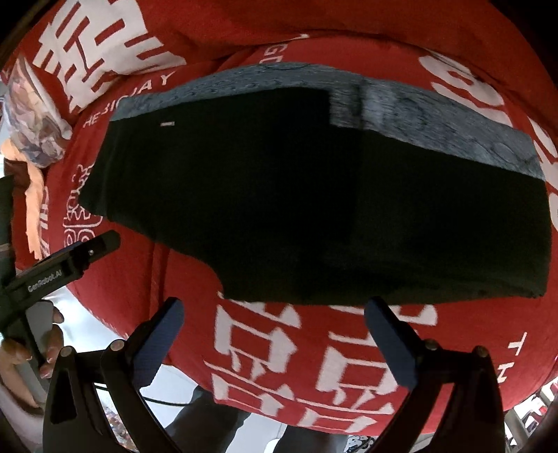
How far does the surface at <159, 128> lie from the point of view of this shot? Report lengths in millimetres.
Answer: 214mm
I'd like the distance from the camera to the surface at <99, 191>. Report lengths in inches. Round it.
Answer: 9in
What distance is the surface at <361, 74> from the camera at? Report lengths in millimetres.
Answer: 168mm
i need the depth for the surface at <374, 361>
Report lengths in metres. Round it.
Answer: 0.15m
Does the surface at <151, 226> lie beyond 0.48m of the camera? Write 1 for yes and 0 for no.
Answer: 0
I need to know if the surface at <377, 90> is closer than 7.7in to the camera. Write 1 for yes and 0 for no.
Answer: 1
